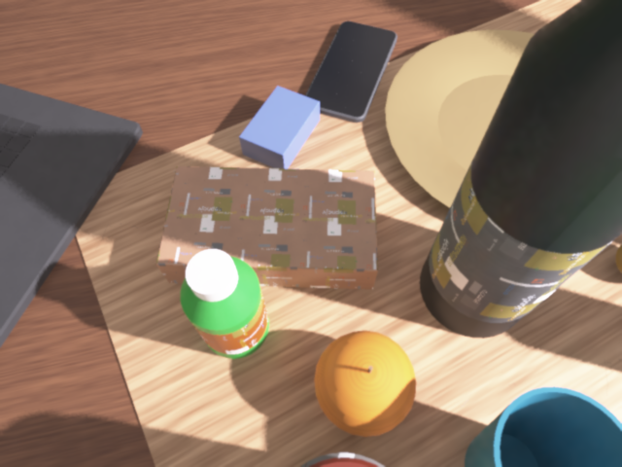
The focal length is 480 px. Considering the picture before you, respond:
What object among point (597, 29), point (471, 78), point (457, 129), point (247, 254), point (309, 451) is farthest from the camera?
point (471, 78)

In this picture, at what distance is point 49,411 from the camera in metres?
0.36

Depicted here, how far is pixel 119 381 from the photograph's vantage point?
1.228 ft

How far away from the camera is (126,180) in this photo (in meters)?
0.46

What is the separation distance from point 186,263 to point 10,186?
20.9 centimetres

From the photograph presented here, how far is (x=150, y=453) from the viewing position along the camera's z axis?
35.0cm

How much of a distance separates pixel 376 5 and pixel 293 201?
0.33m

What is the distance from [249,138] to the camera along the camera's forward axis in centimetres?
45.0

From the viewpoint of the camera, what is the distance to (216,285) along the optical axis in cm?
29.1

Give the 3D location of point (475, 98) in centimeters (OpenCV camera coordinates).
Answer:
(17.3, -14.2, 50.3)

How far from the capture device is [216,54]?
1.795 feet

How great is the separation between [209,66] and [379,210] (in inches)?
10.28

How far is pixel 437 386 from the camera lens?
36.8 cm

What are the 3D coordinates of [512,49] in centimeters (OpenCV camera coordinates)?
(22.1, -20.2, 52.5)

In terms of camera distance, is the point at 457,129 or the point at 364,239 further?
the point at 457,129

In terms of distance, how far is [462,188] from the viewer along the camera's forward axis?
11.50 inches

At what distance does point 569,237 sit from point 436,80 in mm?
319

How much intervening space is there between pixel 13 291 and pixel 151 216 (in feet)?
0.42

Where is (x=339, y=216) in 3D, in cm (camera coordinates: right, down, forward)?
(2.4, -1.4, 39.5)

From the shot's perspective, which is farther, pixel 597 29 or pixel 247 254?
pixel 247 254

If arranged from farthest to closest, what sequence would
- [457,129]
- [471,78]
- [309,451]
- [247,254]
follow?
[471,78] > [457,129] > [247,254] > [309,451]

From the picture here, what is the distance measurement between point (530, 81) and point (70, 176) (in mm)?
408
